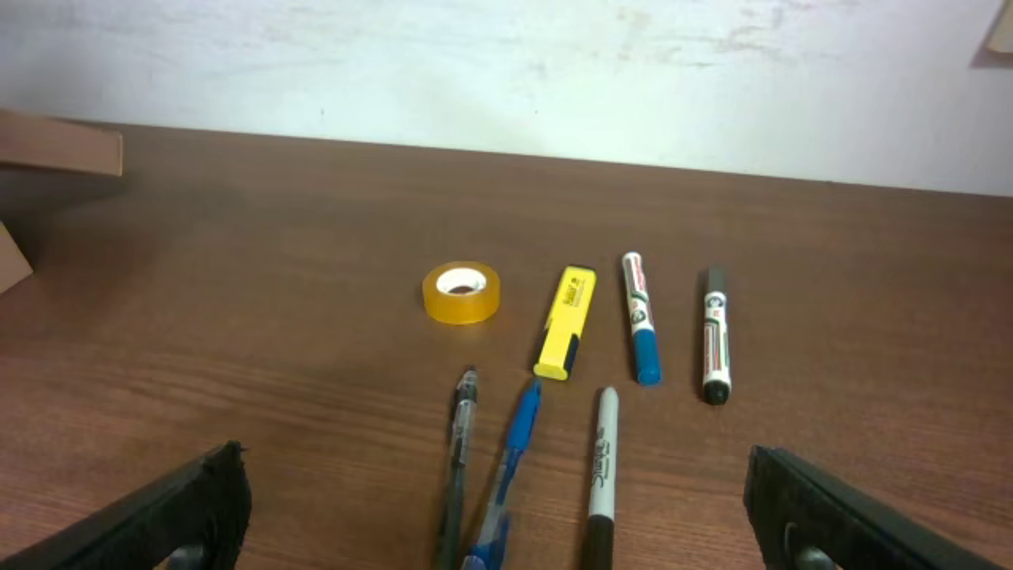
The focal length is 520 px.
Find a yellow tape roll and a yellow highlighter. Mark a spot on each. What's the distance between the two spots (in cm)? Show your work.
Yellow tape roll: pixel (462, 282), depth: about 38.3 cm
Yellow highlighter: pixel (572, 303), depth: about 36.7 cm
Difference across the image: about 8.0 cm
Depth difference = 38.3 - 36.7 = 1.6 cm
Total distance = sqrt(difference across the image^2 + depth difference^2) = sqrt(8.0^2 + 1.6^2) = 8.2 cm
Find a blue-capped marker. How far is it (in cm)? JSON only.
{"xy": [641, 322], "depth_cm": 34.9}
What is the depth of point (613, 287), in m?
0.405
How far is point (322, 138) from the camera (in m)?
0.650
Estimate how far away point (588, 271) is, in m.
0.397
